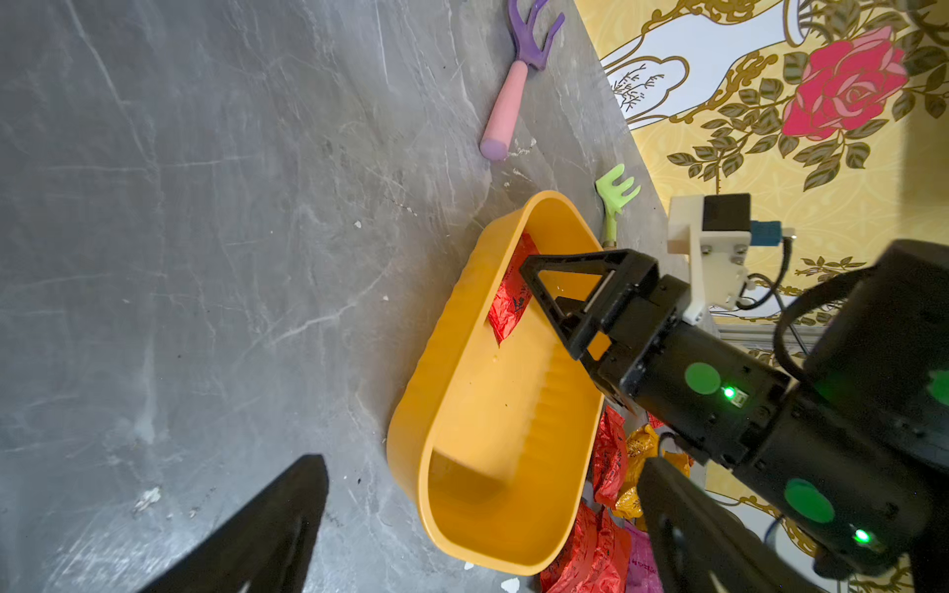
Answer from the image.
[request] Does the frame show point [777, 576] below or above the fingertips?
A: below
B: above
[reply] A
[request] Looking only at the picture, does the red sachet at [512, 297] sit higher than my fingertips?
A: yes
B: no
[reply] A
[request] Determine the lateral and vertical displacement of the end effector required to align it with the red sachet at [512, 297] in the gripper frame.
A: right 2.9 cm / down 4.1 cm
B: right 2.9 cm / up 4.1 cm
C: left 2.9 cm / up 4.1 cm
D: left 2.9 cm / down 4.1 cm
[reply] A
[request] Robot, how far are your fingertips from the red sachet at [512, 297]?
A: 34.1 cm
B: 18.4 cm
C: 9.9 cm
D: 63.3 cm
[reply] B
